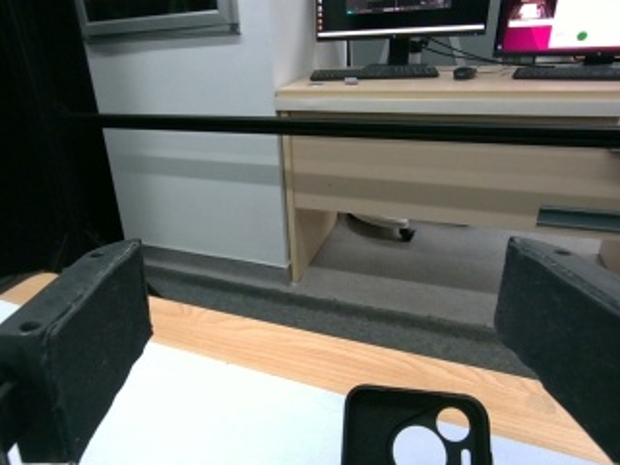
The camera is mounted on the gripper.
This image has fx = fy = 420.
* **distance camera to the spot at pixel (216, 196):** 5 feet
* **the wooden desk located at (495, 185) z distance from camera:** 4 feet
* **depth of the spot at pixel (491, 159):** 4 feet
* **the spot at pixel (479, 312) z-depth:** 5 feet
* **depth of the spot at pixel (318, 318):** 5 feet
* **larger camera distance the spot at pixel (88, 39) or the spot at pixel (243, 388):** The spot at pixel (88, 39)
